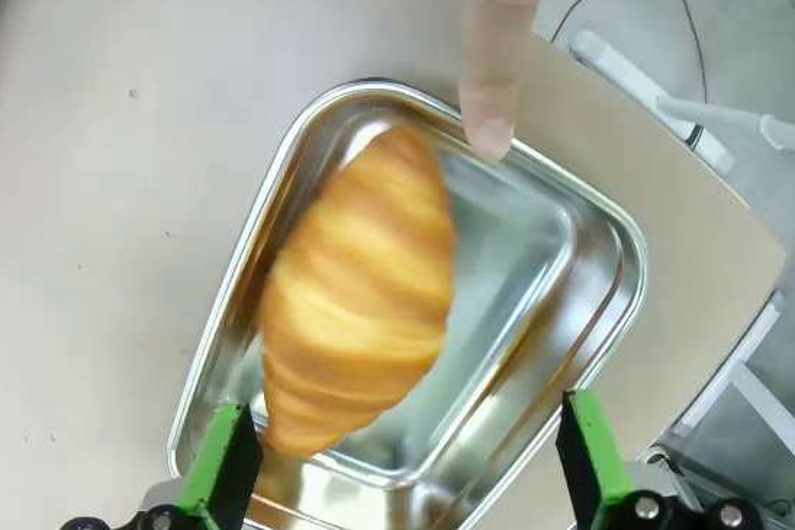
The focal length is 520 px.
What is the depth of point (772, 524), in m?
1.337
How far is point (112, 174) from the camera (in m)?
0.201
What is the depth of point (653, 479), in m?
0.101
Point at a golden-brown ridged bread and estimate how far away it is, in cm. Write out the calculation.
Location: (357, 294)
Edge pixels: (265, 286), (452, 293)
Size in pixels = √((452 - 265)² + (293 - 286)²) = 187 px
True size ≈ 6.3 cm
Depth = focal length × true size / size in pixels = 520 × 6.3 / 187 = 17.5 cm
